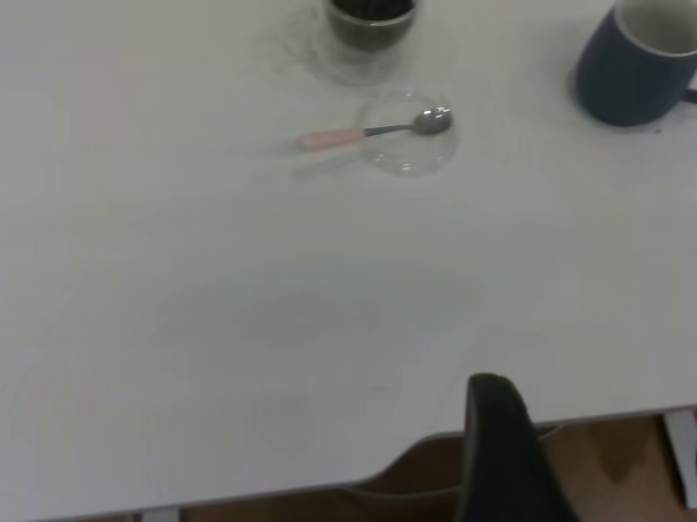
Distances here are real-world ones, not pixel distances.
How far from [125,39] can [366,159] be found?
24.4 centimetres

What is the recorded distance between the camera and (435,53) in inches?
24.25

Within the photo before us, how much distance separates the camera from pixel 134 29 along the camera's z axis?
60.5cm

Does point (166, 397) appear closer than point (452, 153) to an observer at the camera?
Yes

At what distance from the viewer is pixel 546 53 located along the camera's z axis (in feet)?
2.048

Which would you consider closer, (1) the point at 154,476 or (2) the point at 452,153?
(1) the point at 154,476

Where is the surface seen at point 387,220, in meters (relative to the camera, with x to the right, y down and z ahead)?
(0.025, -0.039, 0.536)

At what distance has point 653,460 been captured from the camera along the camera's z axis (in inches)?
50.09

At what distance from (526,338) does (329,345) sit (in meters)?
0.148

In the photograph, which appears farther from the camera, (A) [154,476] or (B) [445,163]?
(B) [445,163]

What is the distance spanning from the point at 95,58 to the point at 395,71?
26.4 centimetres

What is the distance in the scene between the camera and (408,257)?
1.716 ft

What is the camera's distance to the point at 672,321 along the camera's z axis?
51.4 centimetres

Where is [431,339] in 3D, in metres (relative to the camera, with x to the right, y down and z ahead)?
(0.056, 0.053, 0.495)

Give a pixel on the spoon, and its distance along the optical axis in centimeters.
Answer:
(370, 133), 57.1 centimeters

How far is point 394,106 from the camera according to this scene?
1.923 ft

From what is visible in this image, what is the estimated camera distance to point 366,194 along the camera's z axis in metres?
0.546

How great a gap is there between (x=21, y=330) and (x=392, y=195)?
11.60 inches
